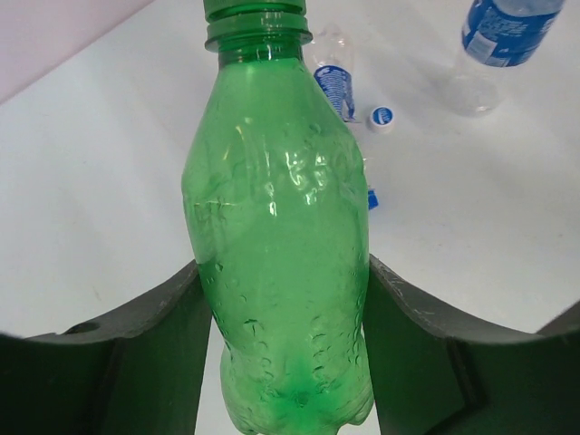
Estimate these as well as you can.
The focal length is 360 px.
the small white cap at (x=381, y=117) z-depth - 42.6 centimeters
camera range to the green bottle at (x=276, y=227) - 9.9 centimeters
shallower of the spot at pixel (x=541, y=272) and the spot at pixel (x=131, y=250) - the spot at pixel (x=541, y=272)
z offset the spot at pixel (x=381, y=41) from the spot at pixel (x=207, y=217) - 37.3 centimeters
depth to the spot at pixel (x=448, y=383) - 6.4 centimeters
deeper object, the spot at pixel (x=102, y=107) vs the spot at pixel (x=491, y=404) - the spot at pixel (x=102, y=107)
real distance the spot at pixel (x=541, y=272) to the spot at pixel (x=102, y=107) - 61.4 centimeters
